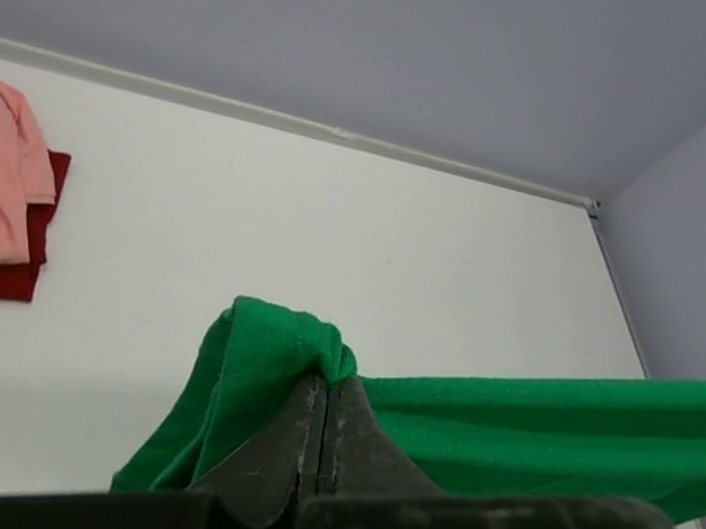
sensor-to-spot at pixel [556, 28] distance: 32.3 inches.
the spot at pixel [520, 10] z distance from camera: 31.0 inches.
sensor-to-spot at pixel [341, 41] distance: 31.6 inches.
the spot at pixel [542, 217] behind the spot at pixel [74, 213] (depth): 15.2 inches.
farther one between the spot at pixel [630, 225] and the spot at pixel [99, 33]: The spot at pixel [630, 225].
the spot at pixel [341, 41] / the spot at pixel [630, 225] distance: 25.1 inches.
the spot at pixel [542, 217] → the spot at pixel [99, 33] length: 28.3 inches.
